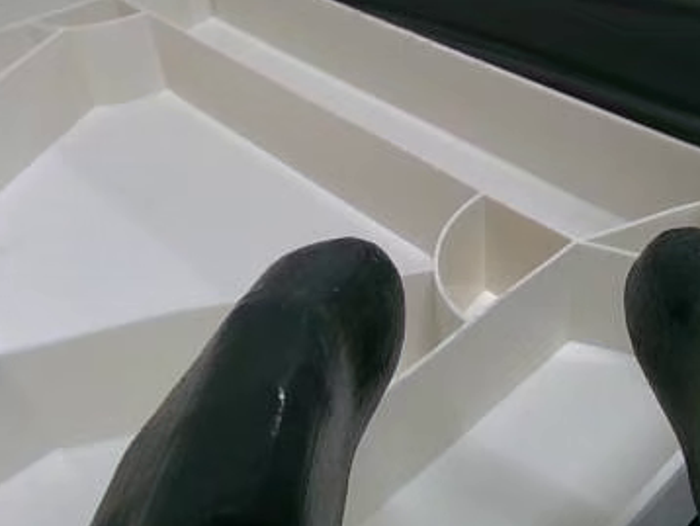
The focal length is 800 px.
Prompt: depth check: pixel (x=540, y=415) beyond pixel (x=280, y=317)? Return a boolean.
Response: true

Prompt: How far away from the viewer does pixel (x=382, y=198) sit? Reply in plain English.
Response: I'd estimate 24.0 centimeters.

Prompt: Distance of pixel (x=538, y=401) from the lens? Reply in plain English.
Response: Pixel (x=538, y=401) sits about 17.9 centimeters away.

